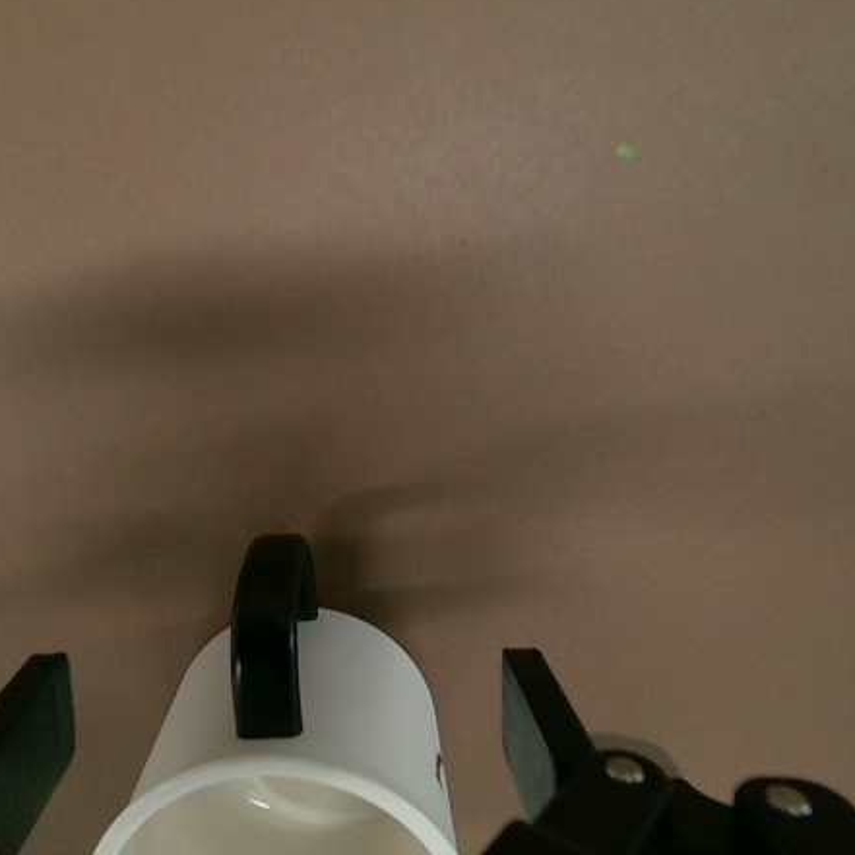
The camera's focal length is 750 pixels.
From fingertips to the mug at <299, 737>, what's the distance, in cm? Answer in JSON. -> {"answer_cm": 3.5}
